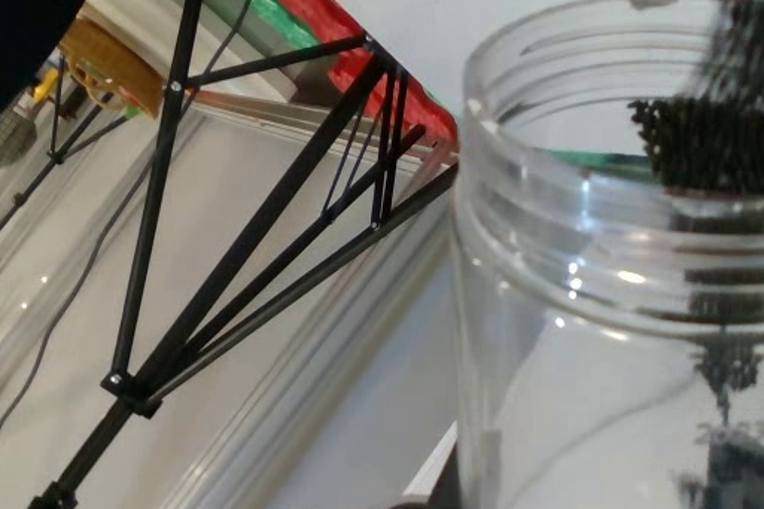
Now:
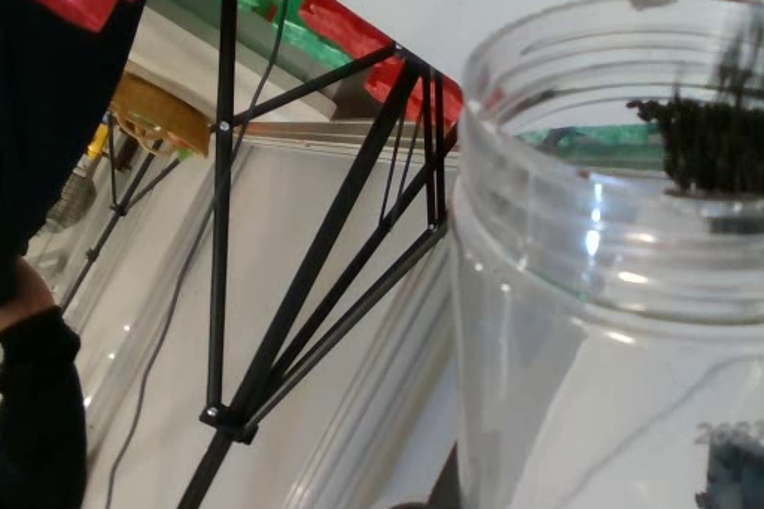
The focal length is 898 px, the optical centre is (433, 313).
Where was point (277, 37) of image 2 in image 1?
[244, 7]
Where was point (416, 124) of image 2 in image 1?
[374, 121]
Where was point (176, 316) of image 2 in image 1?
[97, 275]
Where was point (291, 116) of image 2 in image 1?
[248, 91]
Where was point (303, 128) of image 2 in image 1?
[258, 106]
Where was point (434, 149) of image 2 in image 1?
[388, 149]
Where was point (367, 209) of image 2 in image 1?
[310, 198]
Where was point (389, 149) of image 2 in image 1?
[342, 142]
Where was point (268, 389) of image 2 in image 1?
[180, 363]
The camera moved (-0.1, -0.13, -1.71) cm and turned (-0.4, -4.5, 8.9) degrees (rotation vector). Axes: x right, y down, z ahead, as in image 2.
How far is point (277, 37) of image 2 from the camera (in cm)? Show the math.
Same point in image 1: (244, 7)
Lens distortion: small
With the camera's turn undone = (244, 7) rotated by (0.4, 4.5, -8.9) degrees = (271, 32)
Shift in x = 271 − 277 = -6 px, too small to triangulate
Estimated depth ≈ 119.8 cm
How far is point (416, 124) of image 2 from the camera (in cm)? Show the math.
Same point in image 1: (374, 121)
Lens distortion: small
With the camera's turn undone = (374, 121) rotated by (0.4, 4.5, -8.9) degrees = (415, 121)
Shift in y = 121 − 124 = -3 px, too small to triangulate
Estimated depth ≈ 133.1 cm
